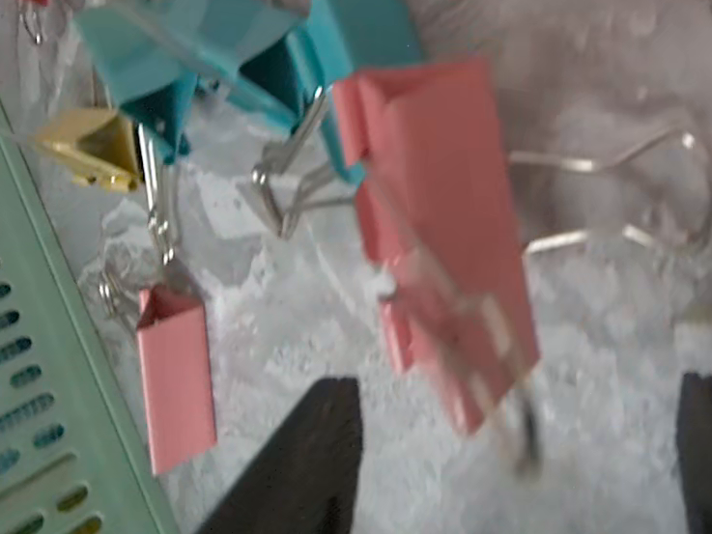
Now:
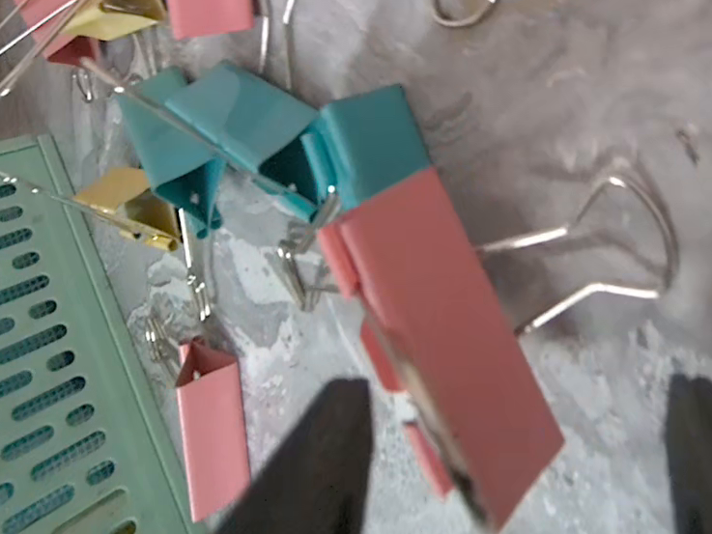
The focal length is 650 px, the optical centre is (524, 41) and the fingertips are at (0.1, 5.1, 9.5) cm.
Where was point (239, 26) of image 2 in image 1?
out of view
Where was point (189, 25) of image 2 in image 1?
out of view
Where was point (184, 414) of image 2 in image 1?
[143, 362]
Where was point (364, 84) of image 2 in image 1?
out of view
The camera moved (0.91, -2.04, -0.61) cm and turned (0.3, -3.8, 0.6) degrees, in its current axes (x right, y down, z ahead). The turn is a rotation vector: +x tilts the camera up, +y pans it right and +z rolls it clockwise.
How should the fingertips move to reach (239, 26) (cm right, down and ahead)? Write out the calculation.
Same point in image 1: out of view, so can't triangulate
Depth by eye: about 17.5 cm
Right of the camera = (x - centre x) * depth / focal length = (239 - 524) * 17.5 / 650 = -7.7 cm
Down from the camera = (y - centre y) * depth / focal length = (26 - 41) * 17.5 / 650 = -0.4 cm
Offset = (right, down, depth) - fingertips = (-7.7, -0.4, 17.5) - (0.1, 5.1, 9.5) = (-7.8, -5.5, 8.0) cm
Between the fingers? no
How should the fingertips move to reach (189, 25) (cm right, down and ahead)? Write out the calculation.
Same point in image 1: out of view, so can't triangulate
Depth by eye: about 17.0 cm
Right of the camera = (x - centre x) * depth / focal length = (189 - 524) * 17.0 / 650 = -8.8 cm
Down from the camera = (y - centre y) * depth / focal length = (25 - 41) * 17.0 / 650 = -0.4 cm
Offset = (right, down, depth) - fingertips = (-8.8, -0.4, 17.0) - (0.1, 5.1, 9.5) = (-8.9, -5.5, 7.5) cm
Between the fingers? no
